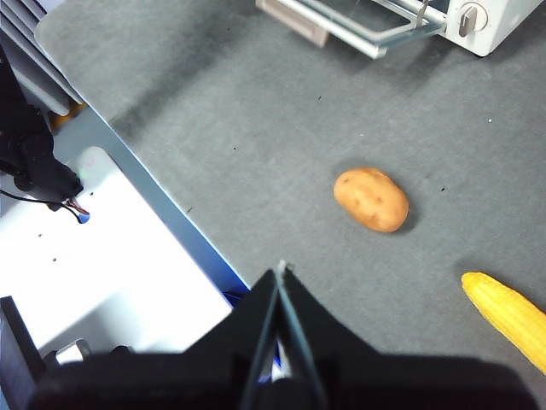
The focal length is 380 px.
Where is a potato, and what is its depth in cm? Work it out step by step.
Position in the image: (364, 191)
Endpoints: (345, 171), (399, 226)
Size in pixels = sqrt((399 - 345)^2 + (226 - 171)^2) = 77 px
Real size: about 8.8 cm
Depth = focal length * real size / size in pixels = 380 * 8.8 / 77 = 43.4 cm
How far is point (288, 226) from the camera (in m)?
0.49
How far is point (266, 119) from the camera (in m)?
0.56
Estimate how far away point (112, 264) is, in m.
0.51
